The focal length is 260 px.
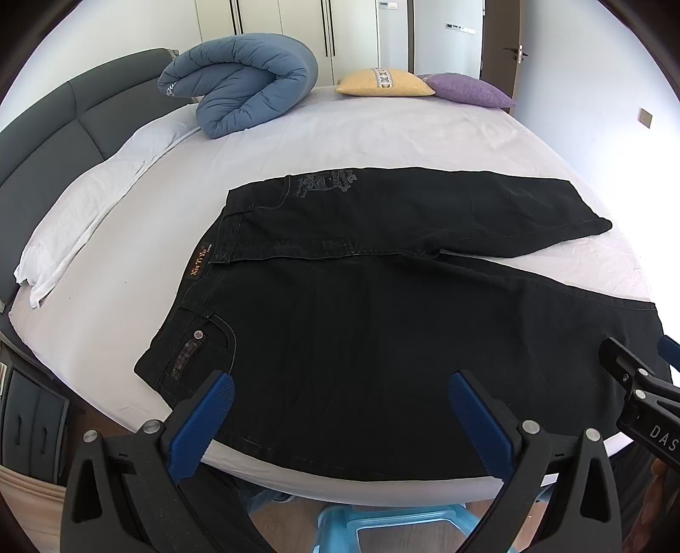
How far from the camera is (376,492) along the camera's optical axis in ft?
0.539

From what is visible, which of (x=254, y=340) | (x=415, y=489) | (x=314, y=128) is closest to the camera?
(x=415, y=489)

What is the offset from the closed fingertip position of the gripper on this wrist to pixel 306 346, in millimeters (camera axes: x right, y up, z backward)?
(-32, -18, -108)

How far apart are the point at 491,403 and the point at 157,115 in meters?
1.799

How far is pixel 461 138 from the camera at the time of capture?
528 mm

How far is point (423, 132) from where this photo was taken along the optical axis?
0.554 metres

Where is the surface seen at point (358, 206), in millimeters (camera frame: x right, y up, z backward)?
(25, 117, -356)

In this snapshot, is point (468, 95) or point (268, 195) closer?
point (268, 195)

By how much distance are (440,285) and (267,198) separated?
29.5 centimetres

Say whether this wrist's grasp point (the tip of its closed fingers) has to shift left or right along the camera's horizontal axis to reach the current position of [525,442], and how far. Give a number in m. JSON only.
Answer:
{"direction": "right", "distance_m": 0.060}

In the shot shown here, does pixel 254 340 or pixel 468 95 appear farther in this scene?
pixel 468 95

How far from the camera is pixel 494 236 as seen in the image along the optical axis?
0.302 meters

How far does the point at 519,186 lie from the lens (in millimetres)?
375

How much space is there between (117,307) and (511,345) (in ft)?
1.753

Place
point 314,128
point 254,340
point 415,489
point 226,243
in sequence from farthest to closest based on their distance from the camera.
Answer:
point 314,128, point 226,243, point 254,340, point 415,489

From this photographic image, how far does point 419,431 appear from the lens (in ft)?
0.599

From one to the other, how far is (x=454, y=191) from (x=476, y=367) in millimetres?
288

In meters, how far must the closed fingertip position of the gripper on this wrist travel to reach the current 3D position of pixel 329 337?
0.113

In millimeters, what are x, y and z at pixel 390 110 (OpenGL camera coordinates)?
(158, 576, -687)

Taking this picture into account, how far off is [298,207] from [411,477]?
0.361 metres

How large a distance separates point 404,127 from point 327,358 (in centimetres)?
62.4

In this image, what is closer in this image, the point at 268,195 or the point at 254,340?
the point at 254,340

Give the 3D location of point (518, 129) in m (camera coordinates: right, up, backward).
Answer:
(0.597, 0.540, -0.599)

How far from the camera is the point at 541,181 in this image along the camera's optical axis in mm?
387

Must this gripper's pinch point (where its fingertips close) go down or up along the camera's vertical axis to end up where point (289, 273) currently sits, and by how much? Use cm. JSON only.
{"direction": "up", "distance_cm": 5.3}

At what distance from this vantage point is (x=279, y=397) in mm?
212

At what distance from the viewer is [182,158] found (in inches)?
25.76
